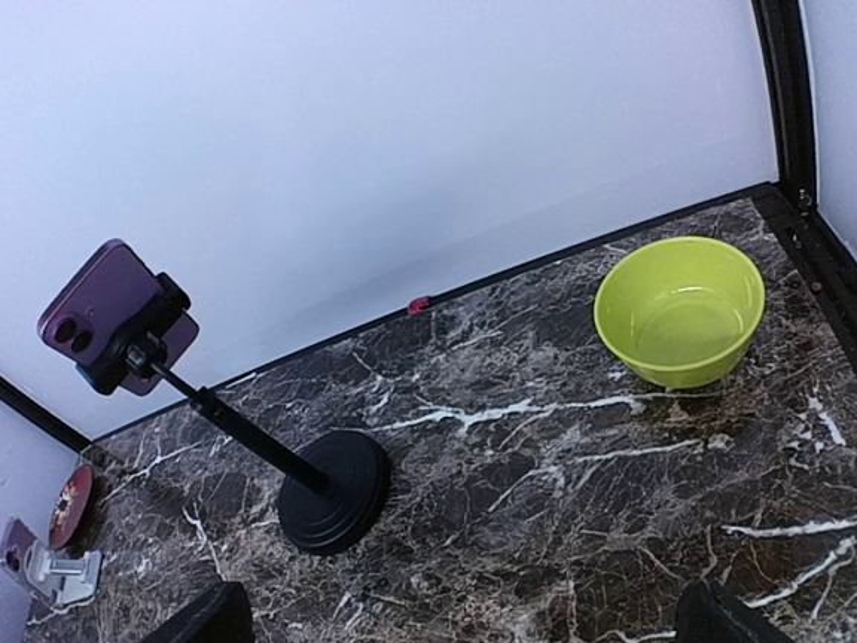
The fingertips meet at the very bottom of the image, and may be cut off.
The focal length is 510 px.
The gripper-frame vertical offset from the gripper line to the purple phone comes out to 22 mm up.
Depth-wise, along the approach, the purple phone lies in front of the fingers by 167 mm.
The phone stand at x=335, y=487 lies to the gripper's left.
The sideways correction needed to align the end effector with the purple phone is 194 mm left.
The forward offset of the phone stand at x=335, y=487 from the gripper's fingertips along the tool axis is 250 mm.
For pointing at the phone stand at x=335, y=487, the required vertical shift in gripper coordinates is down.
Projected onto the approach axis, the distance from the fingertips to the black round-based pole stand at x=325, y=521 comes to 225 mm.
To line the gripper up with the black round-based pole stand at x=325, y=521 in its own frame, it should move 109 mm left and 192 mm down.
